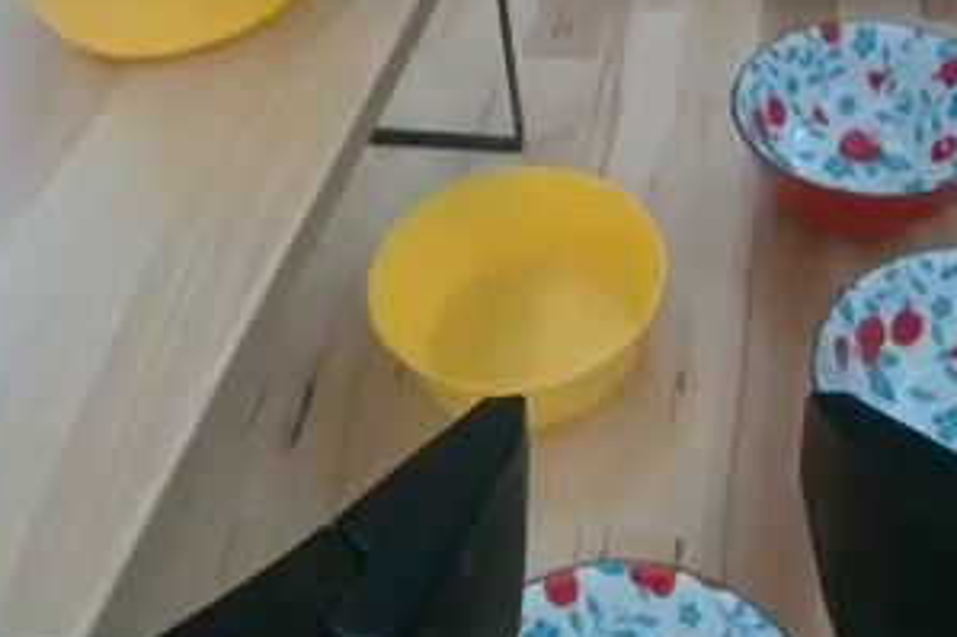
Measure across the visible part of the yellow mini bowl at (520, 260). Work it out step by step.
Actual size ~ 11.8 cm
Opposite edges: (371, 262), (651, 318)
Size in the image = sqrt((651 - 371)**2 + (318 - 262)**2) = 286 px
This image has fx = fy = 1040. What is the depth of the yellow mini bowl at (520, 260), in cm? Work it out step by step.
Depth = focal length * actual size / size in the image = 1040 * 11.8 / 286 = 42.9 cm
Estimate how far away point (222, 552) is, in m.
0.389
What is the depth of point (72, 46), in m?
0.367
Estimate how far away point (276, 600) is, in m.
0.064
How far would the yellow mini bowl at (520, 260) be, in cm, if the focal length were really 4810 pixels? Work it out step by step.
Depth = focal length * actual size / size in the image = 4810 * 11.8 / 286 = 198.5 cm
